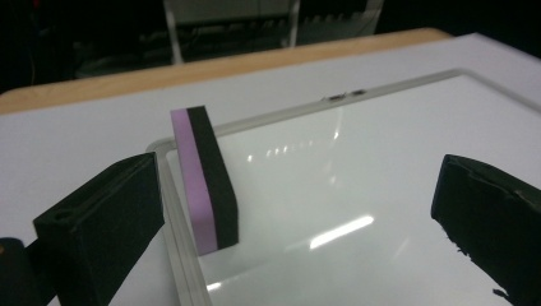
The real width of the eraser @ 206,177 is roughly 25 mm.
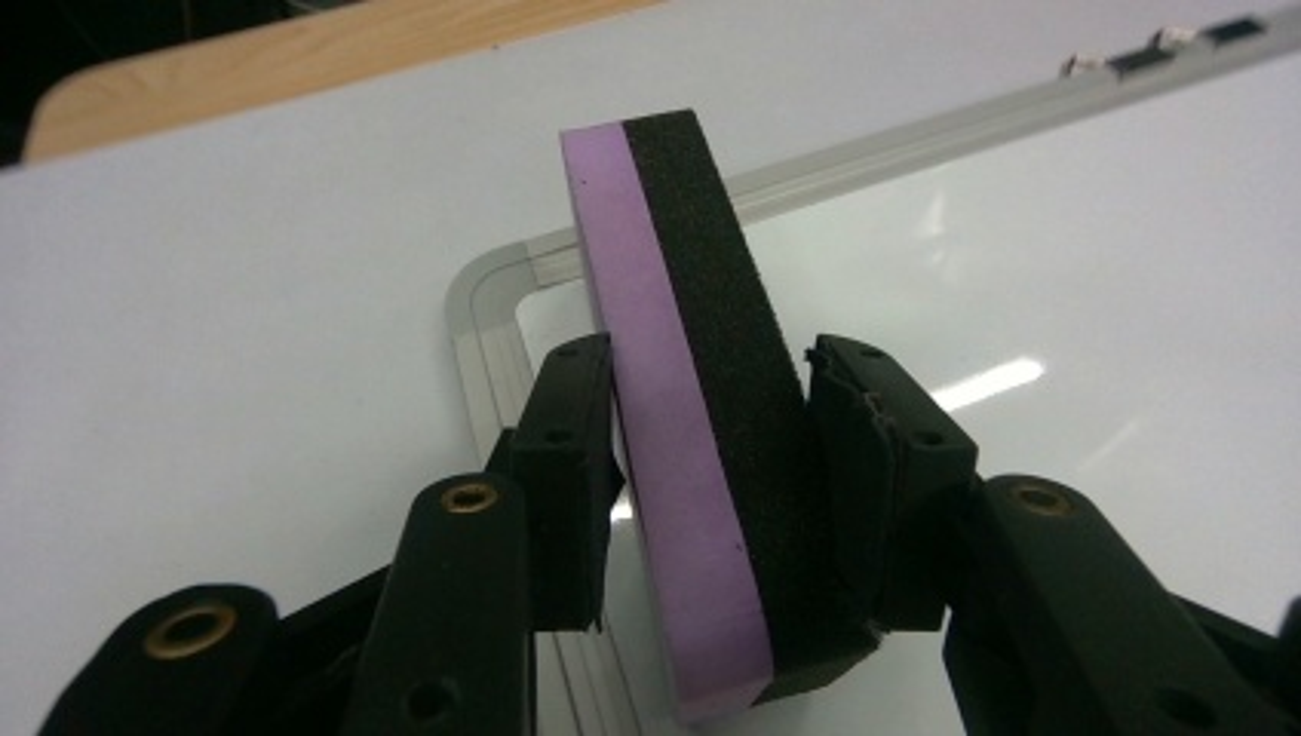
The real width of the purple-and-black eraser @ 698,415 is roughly 25 mm.
